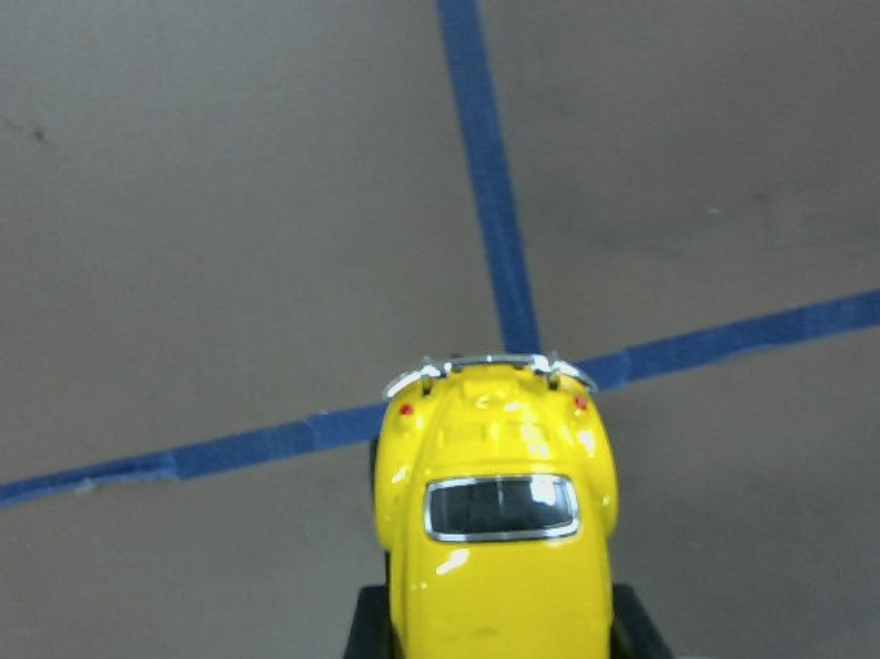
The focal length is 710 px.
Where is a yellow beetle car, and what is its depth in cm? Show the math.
Pixel: (495, 476)
Edges: (383, 546), (605, 546)
Size in pixels = 605 - 383 = 222 px
Real size: about 4.1 cm
Distance from the camera = focal length * real size / size in pixels = 710 * 4.1 / 222 = 13.1 cm
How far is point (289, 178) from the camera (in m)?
0.186
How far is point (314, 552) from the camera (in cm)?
21.0
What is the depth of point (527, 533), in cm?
12.4
